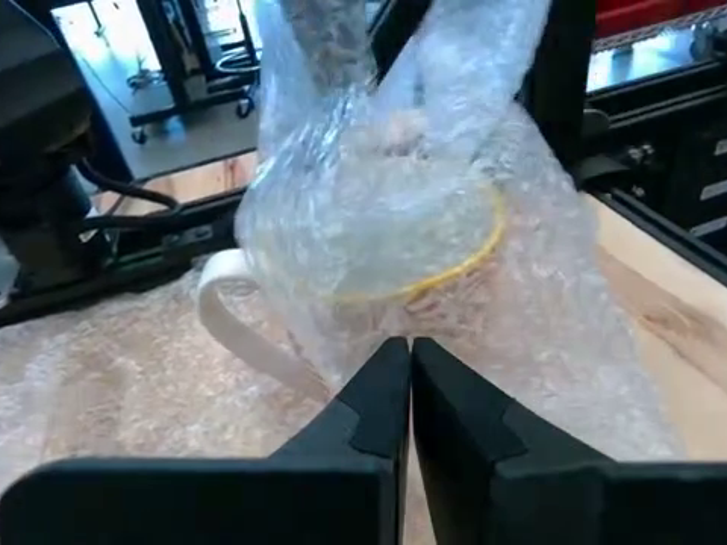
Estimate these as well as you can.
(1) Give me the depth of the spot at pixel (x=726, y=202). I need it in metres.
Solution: About 0.443 metres.
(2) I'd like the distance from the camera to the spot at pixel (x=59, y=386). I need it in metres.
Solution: About 0.272 metres.
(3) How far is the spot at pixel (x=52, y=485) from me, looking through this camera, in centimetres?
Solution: About 3.4 centimetres.
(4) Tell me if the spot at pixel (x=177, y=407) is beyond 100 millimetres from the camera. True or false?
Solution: True.
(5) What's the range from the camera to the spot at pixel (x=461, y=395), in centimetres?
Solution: About 7.6 centimetres.
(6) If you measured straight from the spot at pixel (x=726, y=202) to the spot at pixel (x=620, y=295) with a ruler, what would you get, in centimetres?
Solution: About 27.1 centimetres.
